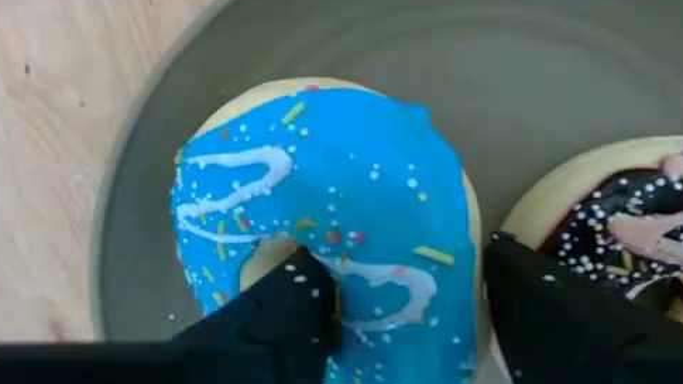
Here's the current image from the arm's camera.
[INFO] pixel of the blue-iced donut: <335, 247>
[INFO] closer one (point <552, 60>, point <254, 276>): point <254, 276>
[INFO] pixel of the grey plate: <590, 13>
